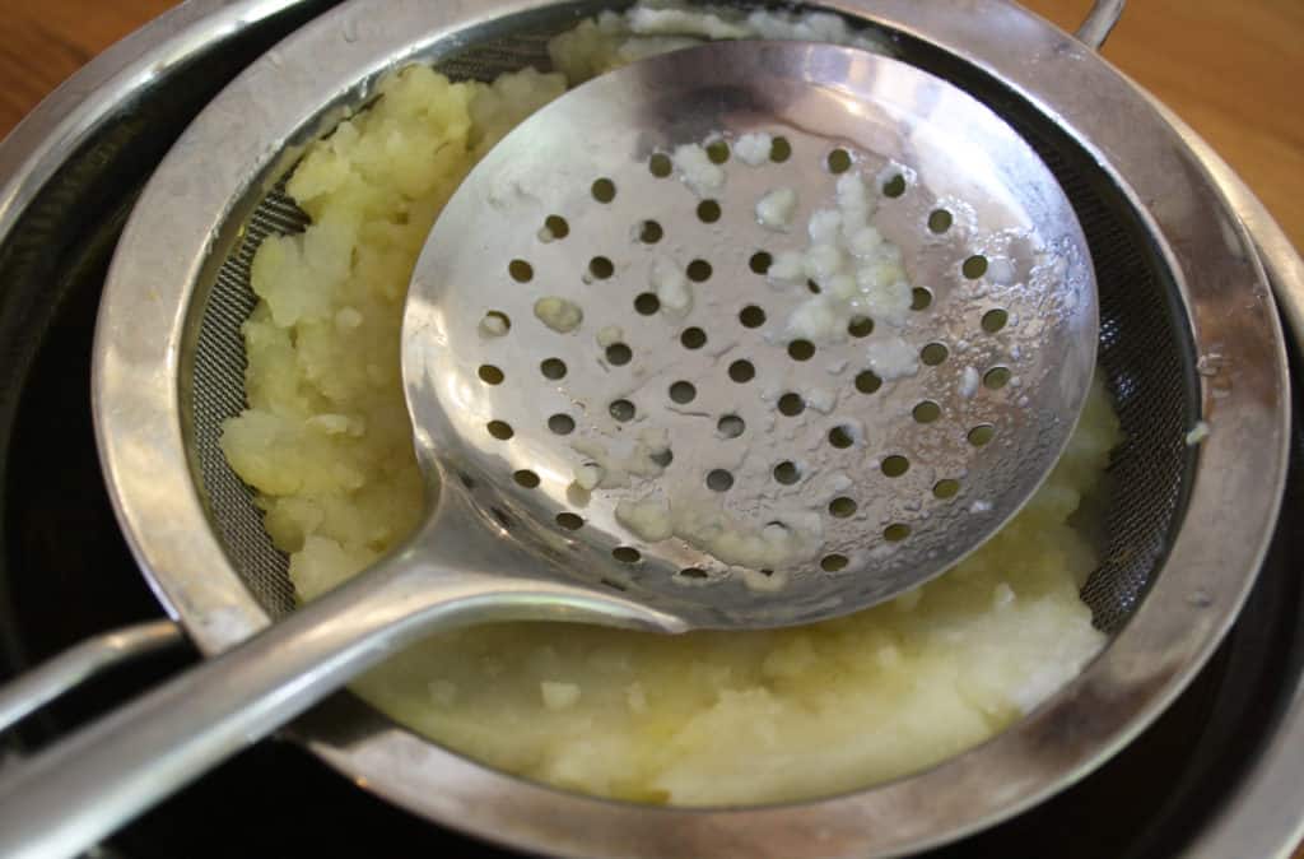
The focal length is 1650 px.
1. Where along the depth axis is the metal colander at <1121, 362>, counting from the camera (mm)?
Estimated at 288 mm.
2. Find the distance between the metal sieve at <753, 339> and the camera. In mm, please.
Estimated at 269 mm.
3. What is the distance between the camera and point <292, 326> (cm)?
It's roughly 27.7 cm from the lens.
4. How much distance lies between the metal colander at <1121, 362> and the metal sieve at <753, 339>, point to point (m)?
Looks like 0.068 m.
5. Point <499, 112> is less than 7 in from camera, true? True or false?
False
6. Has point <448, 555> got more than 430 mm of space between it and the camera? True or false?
False
